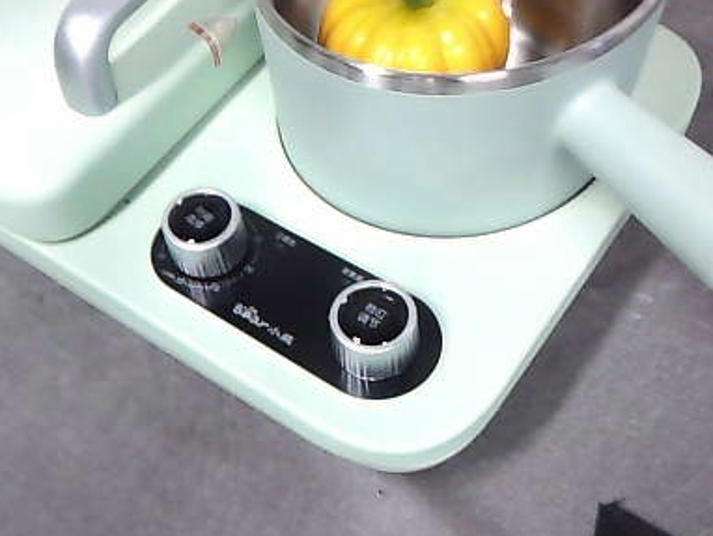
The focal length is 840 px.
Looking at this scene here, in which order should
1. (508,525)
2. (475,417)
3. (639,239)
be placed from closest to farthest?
(475,417) → (508,525) → (639,239)

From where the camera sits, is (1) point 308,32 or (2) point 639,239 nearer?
(1) point 308,32

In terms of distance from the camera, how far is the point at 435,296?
13.31 inches

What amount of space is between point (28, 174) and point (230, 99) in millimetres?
107

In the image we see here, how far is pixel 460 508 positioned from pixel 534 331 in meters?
0.080

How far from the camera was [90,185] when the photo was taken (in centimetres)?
35.5

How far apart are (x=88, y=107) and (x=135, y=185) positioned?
1.61 inches

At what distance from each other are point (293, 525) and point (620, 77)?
0.211 metres

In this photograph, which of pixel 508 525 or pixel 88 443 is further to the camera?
pixel 88 443

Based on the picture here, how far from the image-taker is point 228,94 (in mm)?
410

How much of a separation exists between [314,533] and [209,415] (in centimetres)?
7.3

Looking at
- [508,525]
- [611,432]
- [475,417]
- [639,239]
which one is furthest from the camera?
[639,239]

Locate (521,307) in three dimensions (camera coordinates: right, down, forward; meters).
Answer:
(0.064, 0.016, 0.334)

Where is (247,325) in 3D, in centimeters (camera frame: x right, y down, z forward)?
(-4.4, 2.3, 33.3)

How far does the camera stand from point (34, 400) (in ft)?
1.247

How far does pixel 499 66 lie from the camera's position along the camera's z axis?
362mm

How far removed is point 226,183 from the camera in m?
0.378

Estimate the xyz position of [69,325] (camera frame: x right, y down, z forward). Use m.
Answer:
(-0.141, 0.028, 0.403)

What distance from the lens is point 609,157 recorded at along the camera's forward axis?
0.300 metres

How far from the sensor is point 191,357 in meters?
0.339

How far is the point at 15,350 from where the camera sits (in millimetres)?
396

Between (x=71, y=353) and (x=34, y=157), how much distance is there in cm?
9.8
